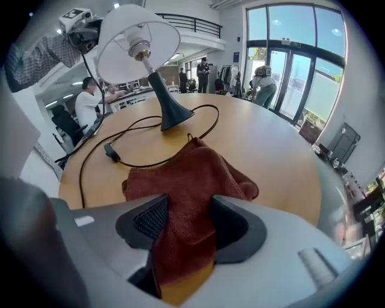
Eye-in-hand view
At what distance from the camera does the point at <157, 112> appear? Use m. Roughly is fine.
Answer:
0.36
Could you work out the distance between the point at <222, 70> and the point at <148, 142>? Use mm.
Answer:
4483
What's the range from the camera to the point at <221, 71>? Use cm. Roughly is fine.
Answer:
293
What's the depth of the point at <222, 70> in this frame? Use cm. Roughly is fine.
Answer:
289
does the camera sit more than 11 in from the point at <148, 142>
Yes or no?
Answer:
No
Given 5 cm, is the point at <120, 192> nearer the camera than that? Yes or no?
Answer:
No
